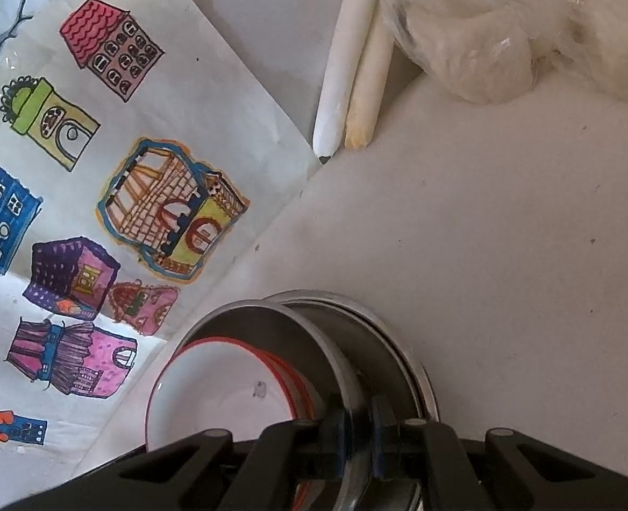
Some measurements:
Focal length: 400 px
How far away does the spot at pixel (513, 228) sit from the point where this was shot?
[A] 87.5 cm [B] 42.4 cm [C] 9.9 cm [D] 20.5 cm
[D] 20.5 cm
